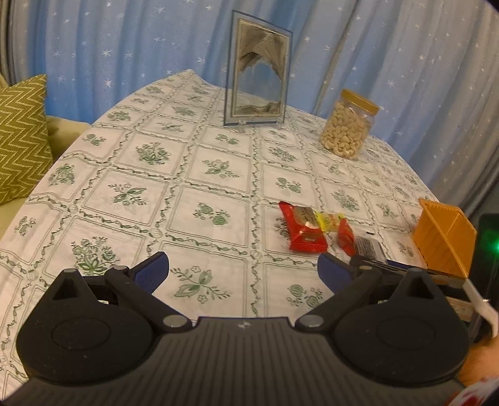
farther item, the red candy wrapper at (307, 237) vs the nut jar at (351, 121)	the nut jar
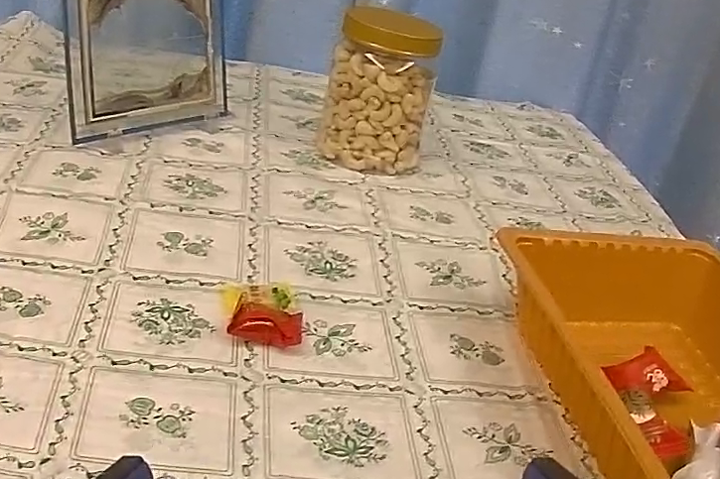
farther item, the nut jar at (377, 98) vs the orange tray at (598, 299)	the nut jar
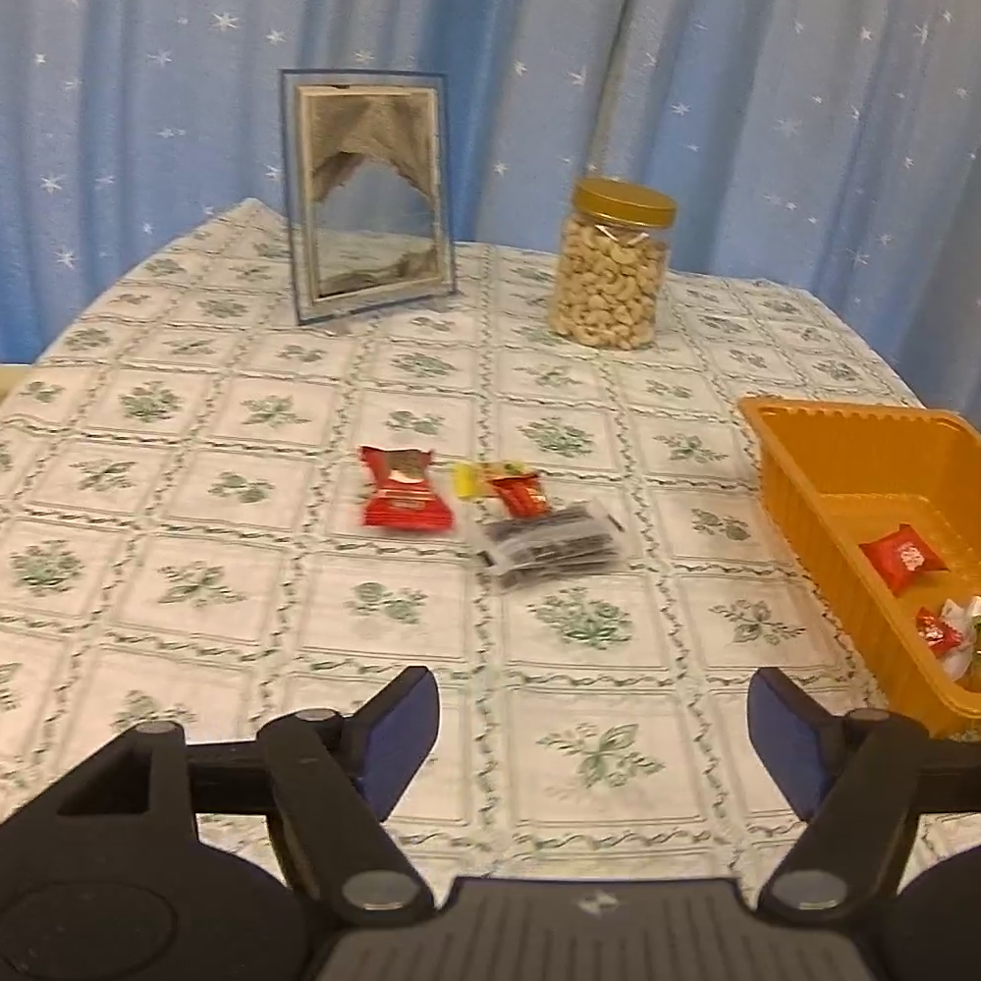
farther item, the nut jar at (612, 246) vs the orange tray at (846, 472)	the nut jar
